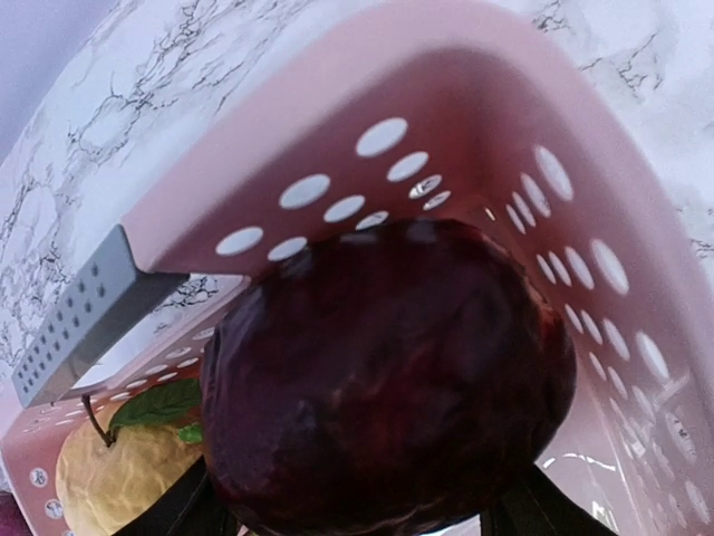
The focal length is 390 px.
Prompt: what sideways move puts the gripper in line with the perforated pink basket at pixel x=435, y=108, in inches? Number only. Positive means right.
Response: 0.5

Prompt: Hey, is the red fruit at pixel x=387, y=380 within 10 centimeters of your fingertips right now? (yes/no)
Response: Yes.

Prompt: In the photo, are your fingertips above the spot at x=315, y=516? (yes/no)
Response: Yes.

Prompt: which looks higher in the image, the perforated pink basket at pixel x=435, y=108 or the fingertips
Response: The perforated pink basket at pixel x=435, y=108.

